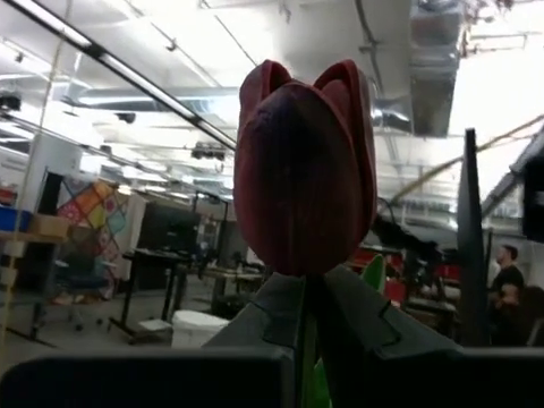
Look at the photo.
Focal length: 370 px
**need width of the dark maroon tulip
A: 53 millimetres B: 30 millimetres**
B

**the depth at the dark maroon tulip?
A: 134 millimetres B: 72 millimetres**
B

